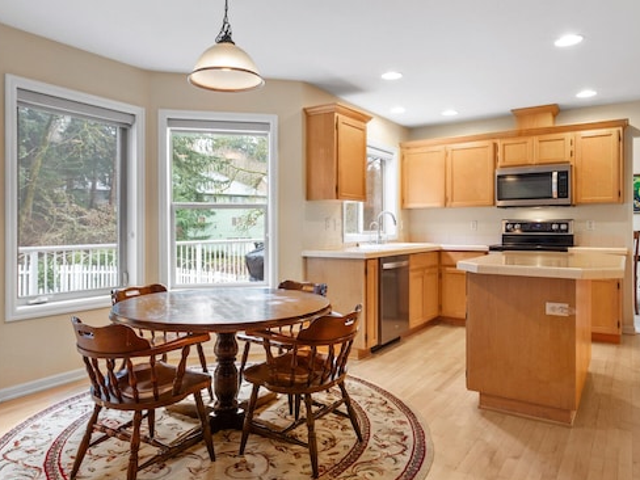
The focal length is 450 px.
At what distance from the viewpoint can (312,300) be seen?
8.67ft

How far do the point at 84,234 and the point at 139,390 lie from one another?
2.03 m

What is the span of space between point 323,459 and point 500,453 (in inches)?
35.5

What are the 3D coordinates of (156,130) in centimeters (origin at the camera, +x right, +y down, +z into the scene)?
(-139, -94, 392)

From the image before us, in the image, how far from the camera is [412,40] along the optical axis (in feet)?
10.5

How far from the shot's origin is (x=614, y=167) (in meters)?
4.51

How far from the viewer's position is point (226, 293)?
2.98 m

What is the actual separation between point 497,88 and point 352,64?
5.13 feet

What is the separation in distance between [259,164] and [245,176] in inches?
6.5

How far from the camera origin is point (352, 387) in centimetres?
326

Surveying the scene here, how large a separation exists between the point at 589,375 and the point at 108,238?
3984 millimetres

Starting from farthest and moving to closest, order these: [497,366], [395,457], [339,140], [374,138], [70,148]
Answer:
[374,138]
[339,140]
[70,148]
[497,366]
[395,457]

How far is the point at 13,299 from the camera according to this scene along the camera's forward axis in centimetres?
318

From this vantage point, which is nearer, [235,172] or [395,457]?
[395,457]

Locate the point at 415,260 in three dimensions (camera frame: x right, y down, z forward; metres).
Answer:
(1.00, 0.21, 4.74)

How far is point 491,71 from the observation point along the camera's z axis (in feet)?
12.5

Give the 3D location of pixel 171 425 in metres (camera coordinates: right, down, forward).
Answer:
(-0.84, 1.05, 2.67)

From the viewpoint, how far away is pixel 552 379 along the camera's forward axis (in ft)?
8.61

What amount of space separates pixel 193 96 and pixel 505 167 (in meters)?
3.45

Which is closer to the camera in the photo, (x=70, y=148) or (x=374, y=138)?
(x=70, y=148)

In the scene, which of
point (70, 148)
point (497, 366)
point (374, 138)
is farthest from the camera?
point (374, 138)

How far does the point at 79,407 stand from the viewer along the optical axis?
2.99 m

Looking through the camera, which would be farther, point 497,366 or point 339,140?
point 339,140
